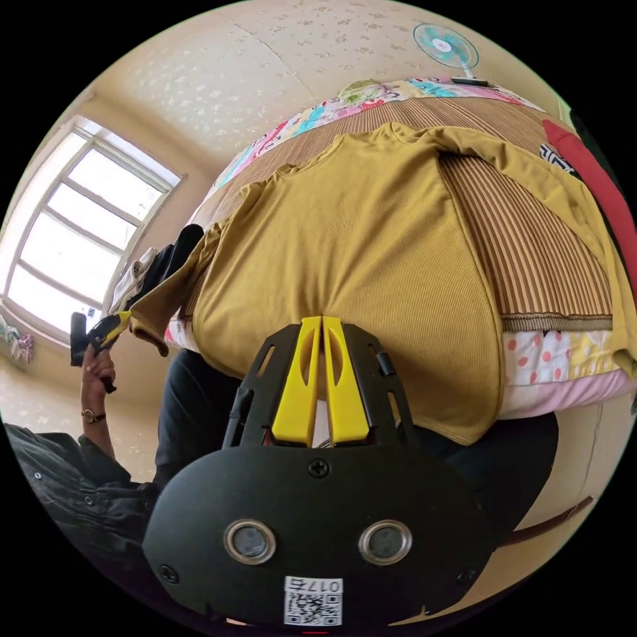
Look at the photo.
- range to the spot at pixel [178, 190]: 1.28 m
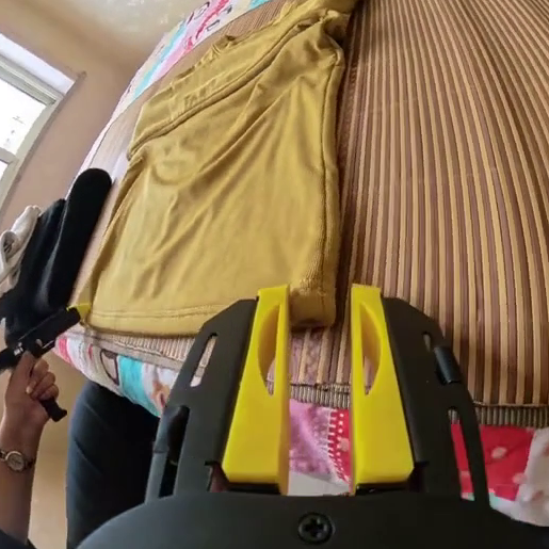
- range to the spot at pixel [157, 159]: 0.46 m
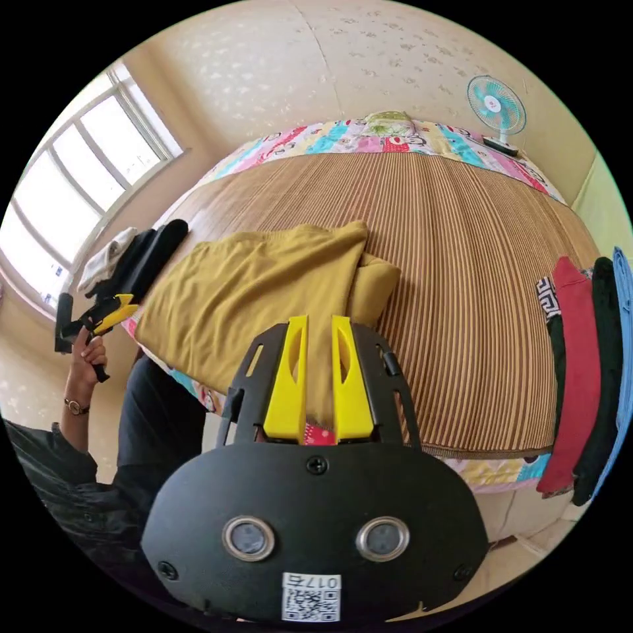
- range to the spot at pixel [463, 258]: 0.26 m
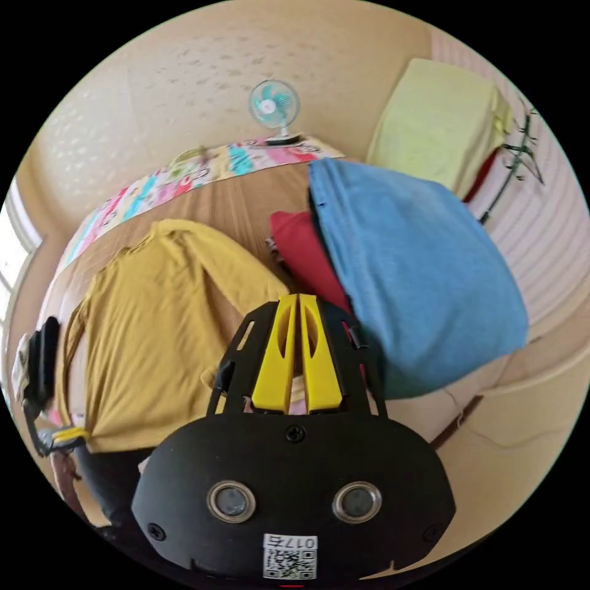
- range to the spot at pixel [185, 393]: 0.26 m
